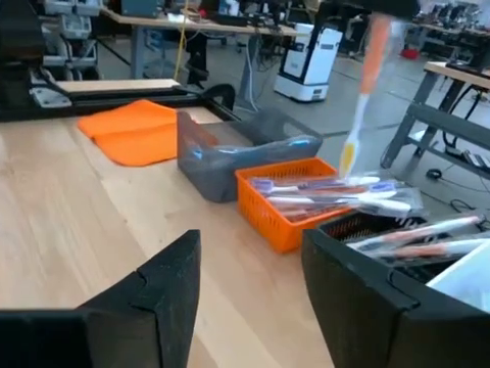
<question>From the camera's perspective, should a hand pushing the orange grip seen at <381, 21> sideways away from the gripper start on its right or left side?
1. left 2. right</question>
<answer>1</answer>
<question>Measuring the gap starting at the orange grip seen at <381, 21> and ending at the gripper, which direction would the ruler point, from the camera's view, left or right?
1. left 2. right</question>
<answer>1</answer>
